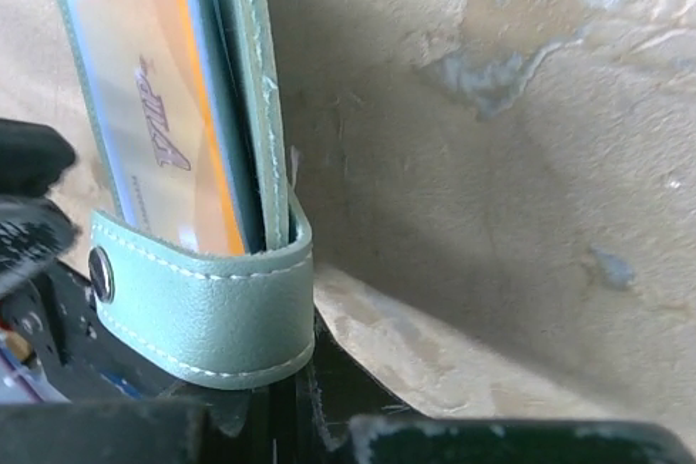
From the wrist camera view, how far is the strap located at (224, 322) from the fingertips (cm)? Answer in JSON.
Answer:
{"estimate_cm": 6.8}
